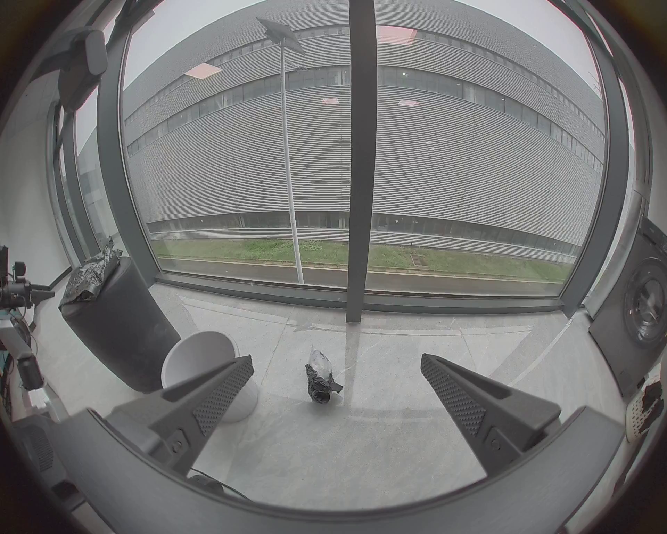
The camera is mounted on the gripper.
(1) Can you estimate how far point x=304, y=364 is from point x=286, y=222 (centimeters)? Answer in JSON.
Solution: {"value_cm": 55.3}
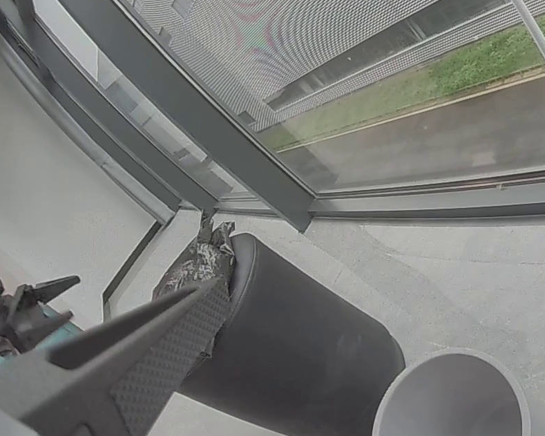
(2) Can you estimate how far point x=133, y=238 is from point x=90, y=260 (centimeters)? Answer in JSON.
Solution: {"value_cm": 51.1}
